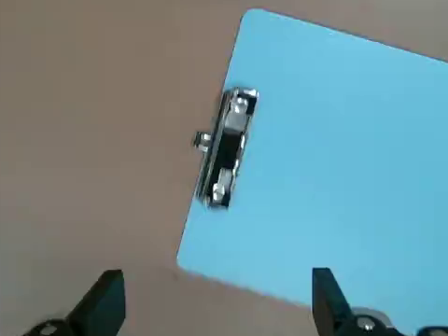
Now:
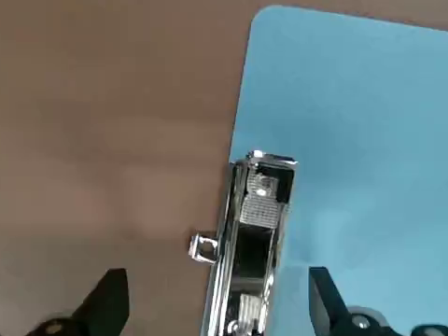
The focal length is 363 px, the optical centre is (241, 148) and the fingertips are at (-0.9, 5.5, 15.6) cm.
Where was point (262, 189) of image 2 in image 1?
[238, 108]
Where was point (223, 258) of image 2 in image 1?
[213, 146]
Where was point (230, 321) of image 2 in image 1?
[212, 183]
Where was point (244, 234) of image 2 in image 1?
[225, 135]
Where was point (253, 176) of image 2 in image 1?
[234, 99]
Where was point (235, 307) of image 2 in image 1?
[214, 179]
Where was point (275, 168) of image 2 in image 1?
[247, 95]
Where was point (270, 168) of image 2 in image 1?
[244, 94]
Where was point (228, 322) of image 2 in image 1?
[211, 183]
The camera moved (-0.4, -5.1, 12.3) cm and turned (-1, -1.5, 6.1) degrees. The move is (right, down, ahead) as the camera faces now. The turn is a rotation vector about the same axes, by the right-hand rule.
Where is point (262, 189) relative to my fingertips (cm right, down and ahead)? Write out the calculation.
In image 1: (238, 108)
Lens distortion: small
Without the rotation = (238, 108) rotated by (1, 1.5, -6.1) degrees = (243, 102)
Disparity in y = 102 - 189 = -87 px
Pixels from centre = 102 - 148 = -46 px
Depth = (focal length * move down - pixels from centre * move ahead) / disparity = (363 * (-5.1) - (-46) * 12.3) / (-87) = (-1851.3 - (-565.8)) / (-87) = -1285.5 / (-87) = 14.8 cm
Right of the camera = (x - centre x) * depth / focal length = (262 - 241) * 14.8 / 363 = 0.9 cm
Down from the camera = (y - centre y) * depth / focal length = (189 - 148) * 14.8 / 363 = 1.7 cm
Offset = (right, down, depth) - fingertips = (0.9, 1.7, 14.8) - (-0.9, 5.5, 15.6) = (1.8, -3.8, -0.8) cm
Between the fingers? no
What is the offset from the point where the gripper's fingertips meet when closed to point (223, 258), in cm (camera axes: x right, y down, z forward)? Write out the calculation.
In image 1: (213, 146)
Lens distortion: small
Without the rotation = (213, 146) rotated by (1, 1.5, -6.1) degrees = (222, 142)
Disparity in y = 142 - 258 = -116 px
Pixels from centre = 142 - 148 = -6 px
Depth = (focal length * move down - pixels from centre * move ahead) / disparity = (363 * (-5.1) - (-6) * 12.3) / (-116) = (-1851.3 - (-73.8)) / (-116) = -1777.5 / (-116) = 15.3 cm
Right of the camera = (x - centre x) * depth / focal length = (223 - 241) * 15.3 / 363 = -0.8 cm
Down from the camera = (y - centre y) * depth / focal length = (258 - 148) * 15.3 / 363 = 4.6 cm
Offset = (right, down, depth) - fingertips = (-0.8, 4.6, 15.3) - (-0.9, 5.5, 15.6) = (0.1, -0.9, -0.3) cm
Between the fingers? yes
